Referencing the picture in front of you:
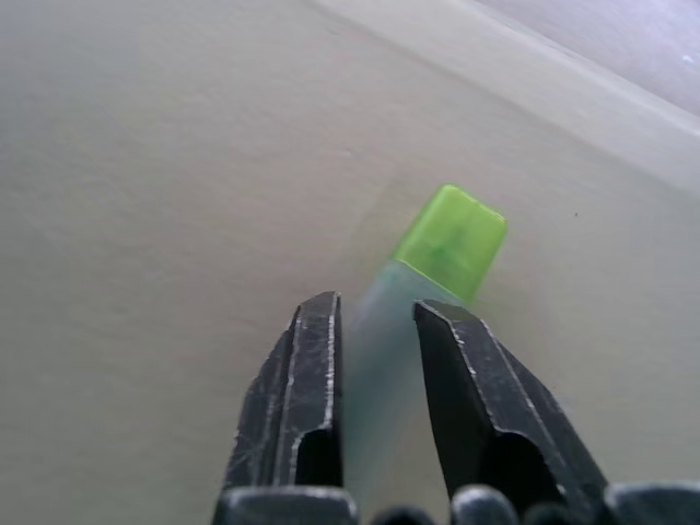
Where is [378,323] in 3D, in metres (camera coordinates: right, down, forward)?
(0.009, 0.016, 0.113)

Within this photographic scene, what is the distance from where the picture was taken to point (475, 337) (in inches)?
2.91

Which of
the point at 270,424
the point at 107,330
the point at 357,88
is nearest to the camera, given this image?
the point at 270,424

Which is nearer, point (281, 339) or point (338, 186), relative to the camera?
point (281, 339)

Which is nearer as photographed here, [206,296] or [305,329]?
[305,329]

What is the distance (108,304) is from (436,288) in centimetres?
8.1

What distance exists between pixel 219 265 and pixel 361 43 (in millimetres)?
103

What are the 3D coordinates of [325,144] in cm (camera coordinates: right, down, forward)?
(-0.6, -3.8, 13.7)

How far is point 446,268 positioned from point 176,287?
0.069m

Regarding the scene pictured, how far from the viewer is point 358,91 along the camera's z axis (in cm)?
14.9

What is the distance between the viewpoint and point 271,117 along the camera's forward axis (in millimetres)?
136

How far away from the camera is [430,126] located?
0.501 ft

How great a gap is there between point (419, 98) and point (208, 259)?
9.7 cm

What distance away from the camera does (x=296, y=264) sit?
0.119 meters

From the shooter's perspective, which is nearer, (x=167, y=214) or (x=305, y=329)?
(x=305, y=329)

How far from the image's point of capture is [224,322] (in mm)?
107

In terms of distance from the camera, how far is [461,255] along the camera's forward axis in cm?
11.4

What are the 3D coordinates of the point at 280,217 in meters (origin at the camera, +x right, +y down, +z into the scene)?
(-0.018, -0.013, 0.123)

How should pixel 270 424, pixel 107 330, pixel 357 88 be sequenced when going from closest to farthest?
pixel 270 424 → pixel 107 330 → pixel 357 88

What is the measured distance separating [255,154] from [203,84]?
0.100ft

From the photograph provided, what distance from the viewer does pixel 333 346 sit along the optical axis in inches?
2.78

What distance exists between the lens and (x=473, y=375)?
2.62 inches
